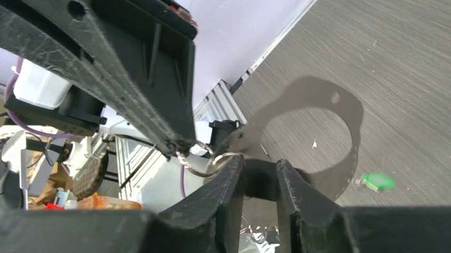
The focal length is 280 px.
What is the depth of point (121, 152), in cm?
115.7
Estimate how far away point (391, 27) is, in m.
0.569
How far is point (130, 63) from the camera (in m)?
0.138
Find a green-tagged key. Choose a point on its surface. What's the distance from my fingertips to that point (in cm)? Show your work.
Where the fingertips would meet: at (259, 162), depth ≈ 14.9 cm
Green-tagged key: at (377, 181), depth ≈ 47.9 cm
Ahead = object depth − fingertip depth = 47.9 − 14.9 = 33.0 cm
Right of the fingertips ≈ 19.7 cm
Down from the fingertips ≈ 7.3 cm
Straight-line distance = √(ahead² + right² + down²) = √(33.0² + 19.7² + 7.3²) = 39.1 cm
